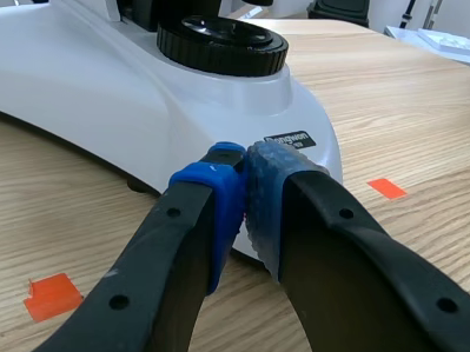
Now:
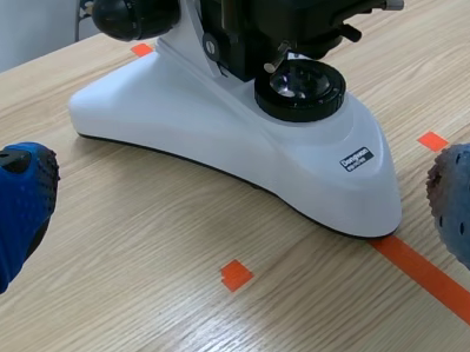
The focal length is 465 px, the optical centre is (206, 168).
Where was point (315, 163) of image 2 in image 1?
[225, 131]
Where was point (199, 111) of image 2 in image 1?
[75, 55]
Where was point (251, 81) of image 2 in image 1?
[159, 32]
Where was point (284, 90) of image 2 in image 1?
[199, 29]
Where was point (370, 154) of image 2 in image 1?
[311, 142]
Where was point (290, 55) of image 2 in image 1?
[219, 12]
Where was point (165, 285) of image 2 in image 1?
out of view
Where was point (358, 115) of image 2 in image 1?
[299, 97]
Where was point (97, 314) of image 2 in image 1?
out of view
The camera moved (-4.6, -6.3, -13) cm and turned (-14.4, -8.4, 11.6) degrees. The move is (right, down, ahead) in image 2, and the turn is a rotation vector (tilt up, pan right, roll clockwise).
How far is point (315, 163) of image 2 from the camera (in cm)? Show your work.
Same point in image 1: (225, 131)
Lens distortion: small
Corrected for the turn = (225, 131) rotated by (14.4, 8.4, -11.6) degrees = (276, -3)
Parallax in y = -3 − 163 = -166 px
Pixels from centre = -3 − 168 = -171 px
Depth = (focal length × move down − pixels from centre × move ahead) ÷ parallax = (465 × (-6.3) − (-171) × (-13)) ÷ (-166) = (-2929.5 − 2223) ÷ (-166) = -5152.5 ÷ (-166) = 31.0 cm
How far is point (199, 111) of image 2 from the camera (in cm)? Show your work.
Same point in image 1: (75, 55)
Lens distortion: small
Corrected for the turn = (75, 55) rotated by (14.4, 8.4, -11.6) degrees = (105, -48)
Parallax in y = -48 − 111 = -159 px
Pixels from centre = -48 − 168 = -216 px
Depth = (focal length × move down − pixels from centre × move ahead) ÷ parallax = (465 × (-6.3) − (-216) × (-13)) ÷ (-159) = (-2929.5 − 2808) ÷ (-159) = -5737.5 ÷ (-159) = 36.1 cm
